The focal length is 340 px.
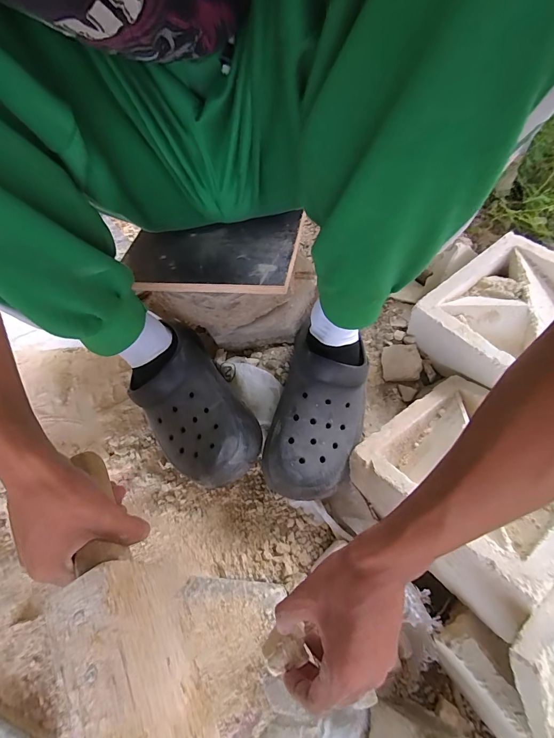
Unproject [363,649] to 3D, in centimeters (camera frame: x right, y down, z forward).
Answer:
(6.1, 19.9, 24.4)

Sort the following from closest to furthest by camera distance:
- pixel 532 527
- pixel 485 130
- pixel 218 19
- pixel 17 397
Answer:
pixel 485 130, pixel 218 19, pixel 17 397, pixel 532 527

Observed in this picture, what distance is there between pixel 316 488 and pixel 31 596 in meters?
0.338

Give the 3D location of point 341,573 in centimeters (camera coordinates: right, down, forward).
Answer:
(5.0, 15.9, 26.8)

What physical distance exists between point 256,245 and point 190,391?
0.215 m

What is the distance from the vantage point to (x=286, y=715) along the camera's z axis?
1.018ft

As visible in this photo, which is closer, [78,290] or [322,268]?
[78,290]

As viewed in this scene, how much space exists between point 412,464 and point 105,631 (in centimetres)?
35.1

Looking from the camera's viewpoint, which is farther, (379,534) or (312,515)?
(312,515)

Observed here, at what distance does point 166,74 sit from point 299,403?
0.338 meters

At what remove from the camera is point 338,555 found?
0.912ft

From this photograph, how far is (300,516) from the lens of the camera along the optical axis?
0.436 m

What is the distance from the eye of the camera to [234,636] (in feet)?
1.117

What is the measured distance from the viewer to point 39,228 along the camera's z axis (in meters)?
0.223

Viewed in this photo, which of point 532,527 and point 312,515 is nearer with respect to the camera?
point 532,527

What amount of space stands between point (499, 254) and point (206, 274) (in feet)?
1.355

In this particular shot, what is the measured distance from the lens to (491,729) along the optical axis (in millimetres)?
341

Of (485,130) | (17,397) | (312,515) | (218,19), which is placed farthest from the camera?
(312,515)

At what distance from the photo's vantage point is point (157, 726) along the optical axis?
20.4cm

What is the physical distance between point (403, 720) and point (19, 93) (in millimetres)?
540

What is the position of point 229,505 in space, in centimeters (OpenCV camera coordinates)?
(-6.2, 17.7, 44.7)

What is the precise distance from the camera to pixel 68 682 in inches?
8.25

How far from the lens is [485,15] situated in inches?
4.69
